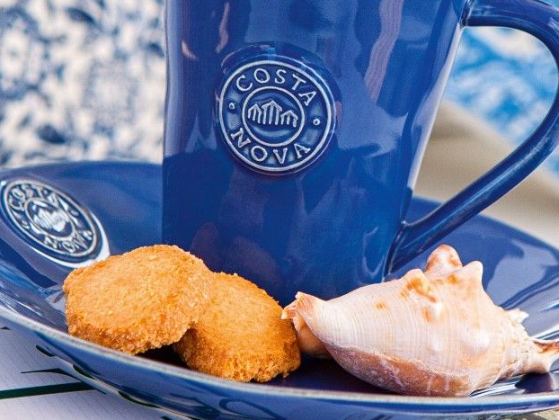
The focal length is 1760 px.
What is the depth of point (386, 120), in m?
0.52
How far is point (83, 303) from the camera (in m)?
0.48
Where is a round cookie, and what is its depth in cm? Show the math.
Position in the image: (137, 298)
Opposite edges: (66, 314), (210, 280)
Span in pixels = sqrt((210 - 66)^2 + (314 - 280)^2) = 148 px
Physical span: about 4.0 cm
Distance from the camera = focal length * physical span / span in pixels = 1760 * 4.0 / 148 = 47.6 cm
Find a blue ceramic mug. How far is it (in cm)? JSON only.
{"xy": [324, 102], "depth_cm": 50.8}
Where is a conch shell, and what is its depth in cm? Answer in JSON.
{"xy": [422, 331], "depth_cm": 47.4}
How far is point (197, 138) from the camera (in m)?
0.53
